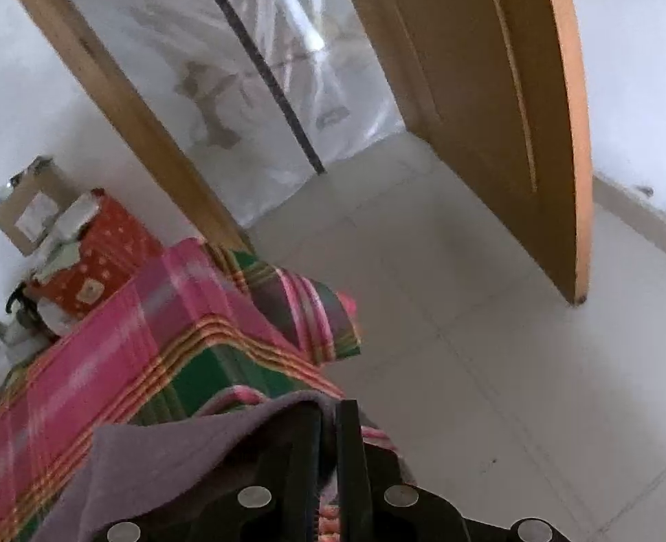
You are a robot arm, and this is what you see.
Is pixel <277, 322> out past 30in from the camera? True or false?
false
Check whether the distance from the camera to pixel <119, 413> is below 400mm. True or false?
true
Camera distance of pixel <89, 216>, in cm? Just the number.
89.3
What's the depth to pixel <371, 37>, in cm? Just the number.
134.6
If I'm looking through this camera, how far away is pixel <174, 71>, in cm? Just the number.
122.1
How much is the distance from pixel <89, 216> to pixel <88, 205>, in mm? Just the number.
30
